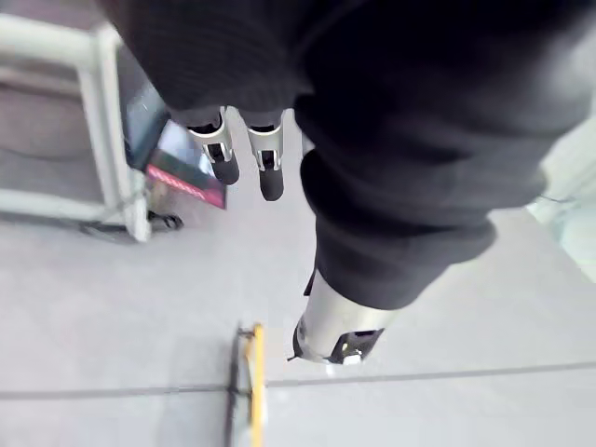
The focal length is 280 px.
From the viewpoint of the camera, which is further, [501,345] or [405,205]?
[501,345]

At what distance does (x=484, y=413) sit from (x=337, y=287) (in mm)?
801

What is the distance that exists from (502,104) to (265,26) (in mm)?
55

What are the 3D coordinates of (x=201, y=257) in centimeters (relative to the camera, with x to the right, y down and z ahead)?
(-27.8, 6.2, 74.9)

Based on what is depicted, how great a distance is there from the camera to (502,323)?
3.037 feet

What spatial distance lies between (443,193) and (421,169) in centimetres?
1.3

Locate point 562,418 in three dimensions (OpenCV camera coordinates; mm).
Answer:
(700, 504, 768)

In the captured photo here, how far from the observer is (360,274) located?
15.4 cm

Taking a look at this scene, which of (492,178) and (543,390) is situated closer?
(492,178)

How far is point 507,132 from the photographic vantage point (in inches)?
2.64

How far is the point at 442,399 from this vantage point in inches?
27.55

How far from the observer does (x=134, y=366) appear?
53.7cm

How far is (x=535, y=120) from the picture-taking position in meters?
0.065

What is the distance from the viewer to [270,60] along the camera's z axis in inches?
2.88

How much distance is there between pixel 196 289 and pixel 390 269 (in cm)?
63.4

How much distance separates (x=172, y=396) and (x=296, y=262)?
435 millimetres

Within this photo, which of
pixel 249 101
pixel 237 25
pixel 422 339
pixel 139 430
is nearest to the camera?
pixel 237 25

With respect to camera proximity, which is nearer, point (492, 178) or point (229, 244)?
point (492, 178)

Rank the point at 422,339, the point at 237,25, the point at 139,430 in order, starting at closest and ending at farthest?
1. the point at 237,25
2. the point at 139,430
3. the point at 422,339

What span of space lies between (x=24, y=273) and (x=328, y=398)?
68.7 cm

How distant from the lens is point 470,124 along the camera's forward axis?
6.6 cm

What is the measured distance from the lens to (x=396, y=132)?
75mm

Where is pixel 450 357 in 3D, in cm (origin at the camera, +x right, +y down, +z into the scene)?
(39.5, 33.7, 78.2)
